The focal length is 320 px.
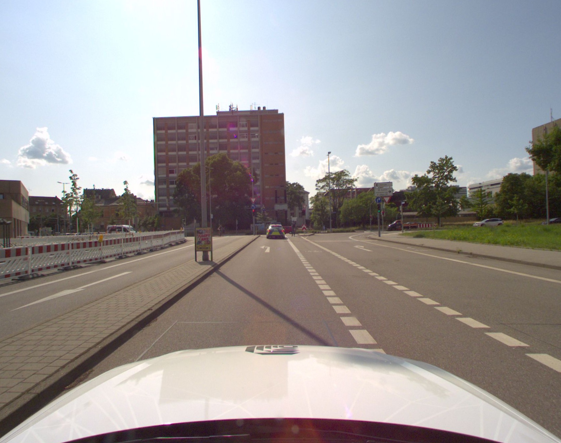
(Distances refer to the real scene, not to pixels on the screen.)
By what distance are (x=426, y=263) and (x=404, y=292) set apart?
5.84 m

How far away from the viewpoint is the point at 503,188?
73.3 meters

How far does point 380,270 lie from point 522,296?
4.12 m

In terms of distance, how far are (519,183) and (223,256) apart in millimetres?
80976

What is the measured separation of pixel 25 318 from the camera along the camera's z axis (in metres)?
5.33

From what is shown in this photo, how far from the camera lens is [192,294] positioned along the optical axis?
701 cm

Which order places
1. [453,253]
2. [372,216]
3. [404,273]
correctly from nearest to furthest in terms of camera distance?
[404,273] < [453,253] < [372,216]

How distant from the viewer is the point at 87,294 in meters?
7.06

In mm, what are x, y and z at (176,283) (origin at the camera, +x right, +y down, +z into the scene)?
(-2496, 1478, 7568)

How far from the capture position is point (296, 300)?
21.3 ft

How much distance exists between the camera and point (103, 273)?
426 inches

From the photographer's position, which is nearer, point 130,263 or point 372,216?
point 130,263

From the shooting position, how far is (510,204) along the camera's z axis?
2811 inches

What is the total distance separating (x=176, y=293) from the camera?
658 centimetres

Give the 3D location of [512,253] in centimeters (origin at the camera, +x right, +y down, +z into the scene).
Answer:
(990, 136, 1417)

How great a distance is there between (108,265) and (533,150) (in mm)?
37819

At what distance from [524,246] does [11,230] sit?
39128 millimetres

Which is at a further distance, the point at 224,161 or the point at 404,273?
the point at 224,161

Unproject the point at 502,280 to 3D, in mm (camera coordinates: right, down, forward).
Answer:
(5916, 1547, 8815)

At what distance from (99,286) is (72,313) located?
3.45m

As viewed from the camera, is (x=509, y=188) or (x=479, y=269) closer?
(x=479, y=269)

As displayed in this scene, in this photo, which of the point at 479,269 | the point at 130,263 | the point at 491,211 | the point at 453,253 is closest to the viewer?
the point at 479,269

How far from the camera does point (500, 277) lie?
9.25 metres
